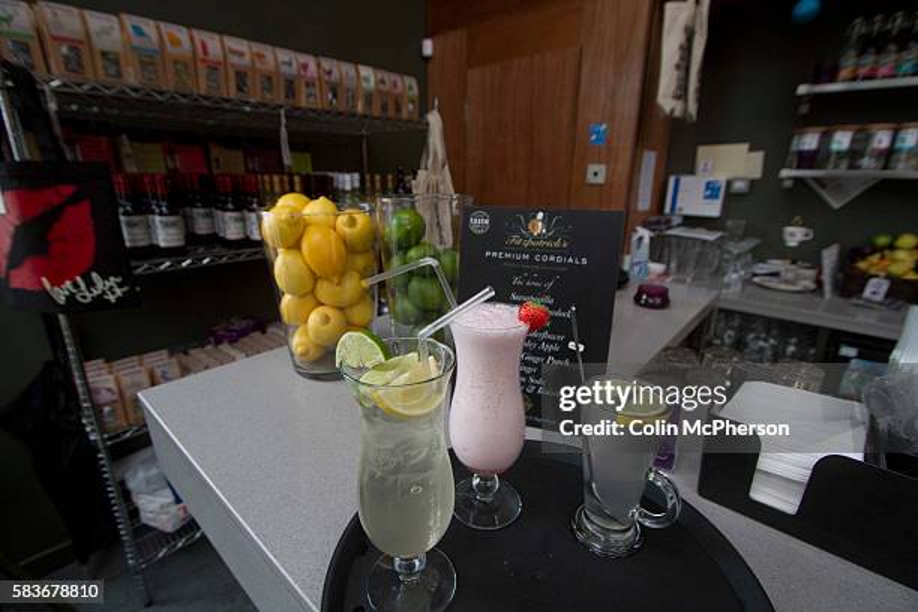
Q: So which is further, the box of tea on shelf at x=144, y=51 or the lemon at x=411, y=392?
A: the box of tea on shelf
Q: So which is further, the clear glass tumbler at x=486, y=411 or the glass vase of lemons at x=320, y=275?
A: the glass vase of lemons
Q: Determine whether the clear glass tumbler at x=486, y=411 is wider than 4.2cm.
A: yes
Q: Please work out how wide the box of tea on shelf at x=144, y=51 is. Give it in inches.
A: 2.7in
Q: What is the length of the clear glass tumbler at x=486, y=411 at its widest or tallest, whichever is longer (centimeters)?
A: 22.9cm
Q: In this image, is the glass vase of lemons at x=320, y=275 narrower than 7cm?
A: no
